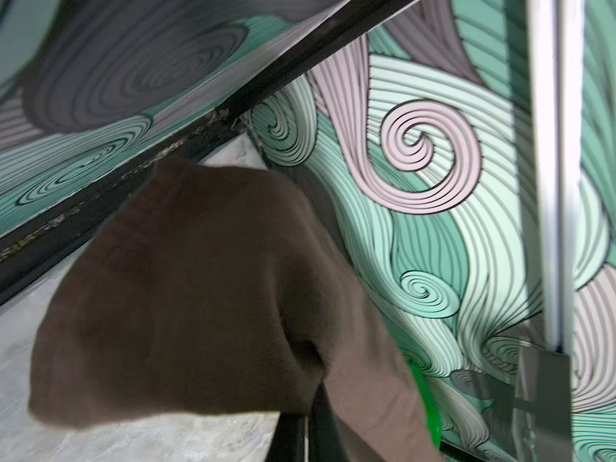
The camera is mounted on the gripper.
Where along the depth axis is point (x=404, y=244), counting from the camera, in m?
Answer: 0.475 m
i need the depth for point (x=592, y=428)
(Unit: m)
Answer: 0.502 m
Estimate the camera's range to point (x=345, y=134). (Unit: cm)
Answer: 39.6 cm
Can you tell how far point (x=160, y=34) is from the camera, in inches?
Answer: 4.0 in
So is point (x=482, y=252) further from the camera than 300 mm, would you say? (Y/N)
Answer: Y
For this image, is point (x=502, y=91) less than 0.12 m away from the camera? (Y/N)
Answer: N
